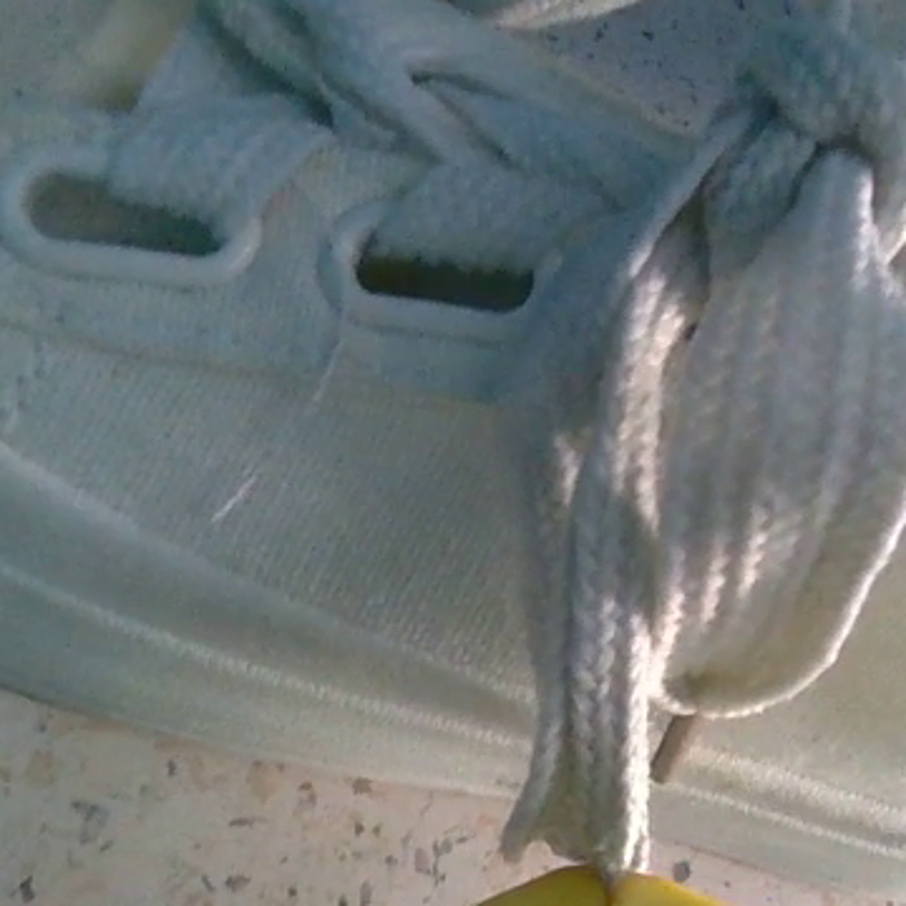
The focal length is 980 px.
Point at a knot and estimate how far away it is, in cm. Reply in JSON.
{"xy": [826, 94], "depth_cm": 7.5}
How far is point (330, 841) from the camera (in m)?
0.135
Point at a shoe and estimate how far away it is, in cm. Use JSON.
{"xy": [172, 391], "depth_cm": 9.5}
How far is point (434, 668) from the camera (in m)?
0.106
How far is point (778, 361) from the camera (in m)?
0.076
